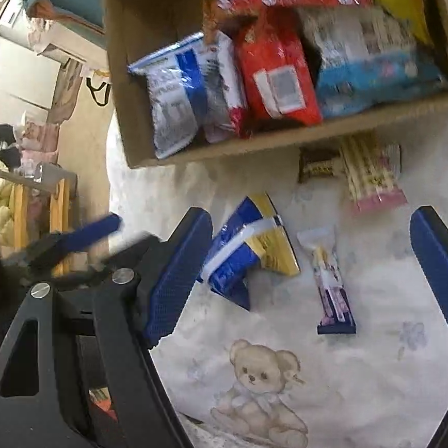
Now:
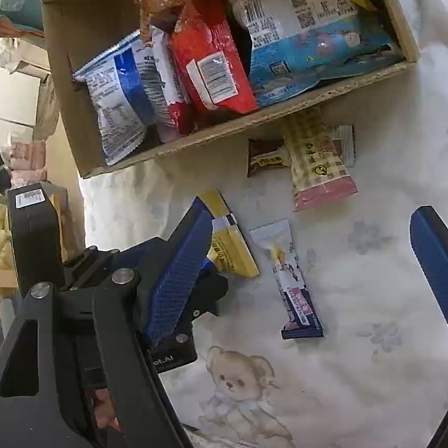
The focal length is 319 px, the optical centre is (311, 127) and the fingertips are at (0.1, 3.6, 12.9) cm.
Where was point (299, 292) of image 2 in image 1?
[338, 291]
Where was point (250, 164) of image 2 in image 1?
[302, 171]
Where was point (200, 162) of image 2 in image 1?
[248, 164]
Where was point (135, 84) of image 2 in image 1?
[197, 85]
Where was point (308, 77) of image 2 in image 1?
[366, 97]
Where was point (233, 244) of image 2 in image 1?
[278, 244]
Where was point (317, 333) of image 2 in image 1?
[350, 330]
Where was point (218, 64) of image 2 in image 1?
[288, 77]
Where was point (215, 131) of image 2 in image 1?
[275, 138]
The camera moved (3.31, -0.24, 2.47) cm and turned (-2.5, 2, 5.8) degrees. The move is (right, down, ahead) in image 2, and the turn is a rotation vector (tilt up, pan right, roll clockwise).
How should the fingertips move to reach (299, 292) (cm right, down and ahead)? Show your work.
Match in image 1: (338, 291)
Lens distortion: too large to triangulate
Estimated depth ≈ 20.1 cm
Right of the camera ≈ -0.8 cm
Down from the camera ≈ 11.5 cm
From the fingertips = (right, down, depth) − fingertips = (-0.8, 11.5, 20.1) − (0.1, 3.6, 12.9) = (-0.9, 7.9, 7.2) cm
Is that point where the fingertips would close? no
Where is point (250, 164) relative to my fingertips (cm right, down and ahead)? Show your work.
Match in image 1: (302, 171)
Lens distortion: small
Corrected for the turn = (302, 171) rotated by (2.5, -2, -5.8) degrees = (295, 158)
Shift in x = 295 − 250 = 45 px
Pixels from centre = 295 − 311 = -16 px
Depth = (focal length × move right − pixels from centre × move ahead) / shift = (319 × 3.31 − (-16) × 2.47) / 45 = (1055.89 − (-39.52)) / 45 = 1095.41 / 45 = 24.3 cm
Right of the camera = (x − centre x) × depth / focal length = (250 − 311) × 24.3 / 319 = -4.6 cm
Down from the camera = (y − centre y) × depth / focal length = (164 − 127) × 24.3 / 319 = 2.8 cm
From the fingertips = (right, down, depth) − fingertips = (-4.6, 2.8, 24.3) − (0.1, 3.6, 12.9) = (-4.7, -0.8, 11.4) cm
Is that point where the fingertips would close? no
